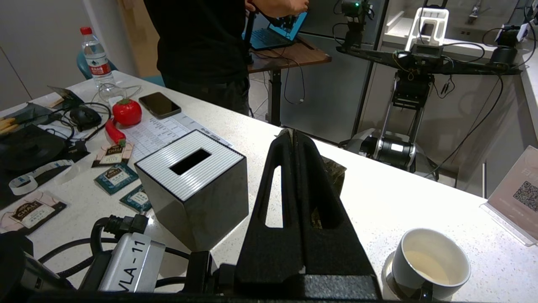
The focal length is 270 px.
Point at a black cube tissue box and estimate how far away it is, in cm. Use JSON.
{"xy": [193, 187], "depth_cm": 40.8}
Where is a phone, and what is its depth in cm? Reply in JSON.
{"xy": [159, 104], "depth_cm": 91.2}
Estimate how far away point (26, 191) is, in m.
0.64
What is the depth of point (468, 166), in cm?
149.0
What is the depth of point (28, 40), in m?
1.75
